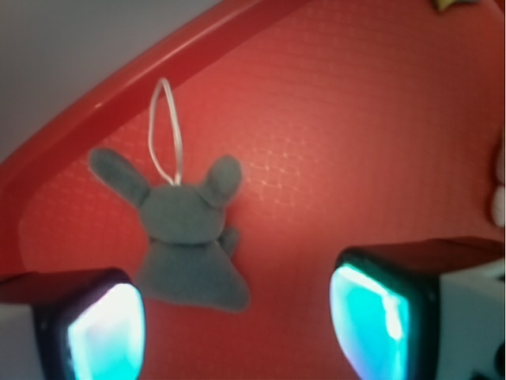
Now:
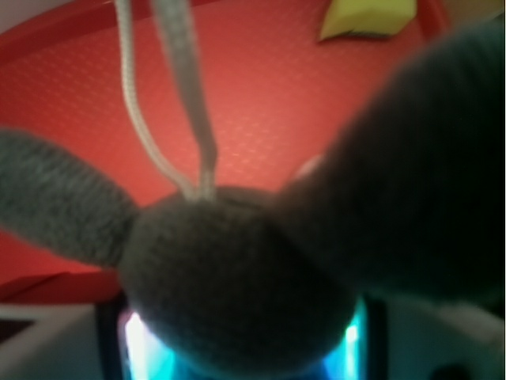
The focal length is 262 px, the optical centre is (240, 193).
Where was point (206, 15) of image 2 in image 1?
[326, 12]
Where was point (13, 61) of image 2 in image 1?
[95, 146]
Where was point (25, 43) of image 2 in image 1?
[109, 117]
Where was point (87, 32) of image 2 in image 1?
[187, 77]
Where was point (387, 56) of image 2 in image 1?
out of view
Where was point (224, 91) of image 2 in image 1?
[385, 92]
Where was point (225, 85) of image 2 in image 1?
[384, 84]
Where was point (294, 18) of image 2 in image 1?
out of view
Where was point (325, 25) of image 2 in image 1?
out of view
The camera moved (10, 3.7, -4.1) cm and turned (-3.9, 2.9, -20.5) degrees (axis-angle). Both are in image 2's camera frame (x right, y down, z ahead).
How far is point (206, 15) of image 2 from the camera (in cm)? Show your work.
Match in image 1: (326, 12)
Lens distortion: too large to triangulate
Estimated depth ≈ 17.9 cm
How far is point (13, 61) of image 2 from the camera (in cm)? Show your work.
Match in image 1: (95, 146)
Lens distortion: too large to triangulate
Estimated depth ≈ 17.7 cm
